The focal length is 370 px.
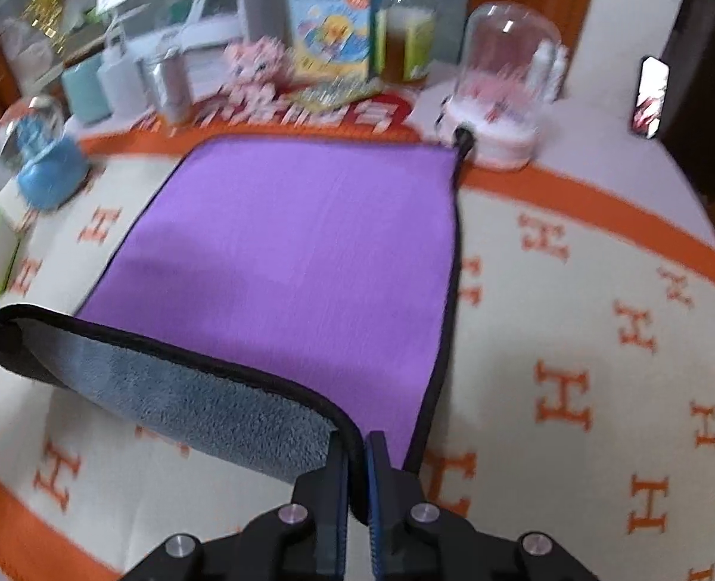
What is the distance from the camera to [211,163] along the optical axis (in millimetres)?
343

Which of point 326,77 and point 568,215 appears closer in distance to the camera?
point 568,215

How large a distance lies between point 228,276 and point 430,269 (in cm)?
15.0

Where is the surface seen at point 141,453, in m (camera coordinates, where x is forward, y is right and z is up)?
(0.190, -0.142, -0.101)

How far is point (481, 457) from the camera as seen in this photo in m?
0.19

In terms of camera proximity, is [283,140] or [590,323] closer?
[590,323]

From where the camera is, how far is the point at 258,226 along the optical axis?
0.950 feet

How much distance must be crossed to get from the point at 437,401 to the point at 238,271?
0.555ft

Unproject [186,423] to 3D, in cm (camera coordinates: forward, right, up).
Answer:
(14.7, -8.0, -5.9)

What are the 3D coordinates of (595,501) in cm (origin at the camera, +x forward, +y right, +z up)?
(17.3, 16.0, -13.2)

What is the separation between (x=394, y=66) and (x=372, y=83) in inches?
1.74

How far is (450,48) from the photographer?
55.9 cm

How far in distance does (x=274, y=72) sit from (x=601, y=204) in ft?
1.42

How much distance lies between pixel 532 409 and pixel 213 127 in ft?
1.48

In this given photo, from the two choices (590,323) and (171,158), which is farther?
(171,158)

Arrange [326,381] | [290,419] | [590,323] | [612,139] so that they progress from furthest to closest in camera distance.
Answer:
[612,139] → [590,323] → [326,381] → [290,419]

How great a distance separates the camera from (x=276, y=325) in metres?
0.24

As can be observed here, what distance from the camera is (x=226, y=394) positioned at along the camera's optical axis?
140 millimetres

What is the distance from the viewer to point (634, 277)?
0.28 m

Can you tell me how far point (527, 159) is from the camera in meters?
0.35

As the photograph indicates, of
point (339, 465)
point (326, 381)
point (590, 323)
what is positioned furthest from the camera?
point (590, 323)

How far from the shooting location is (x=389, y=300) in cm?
25.1

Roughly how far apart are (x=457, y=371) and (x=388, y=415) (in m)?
0.06
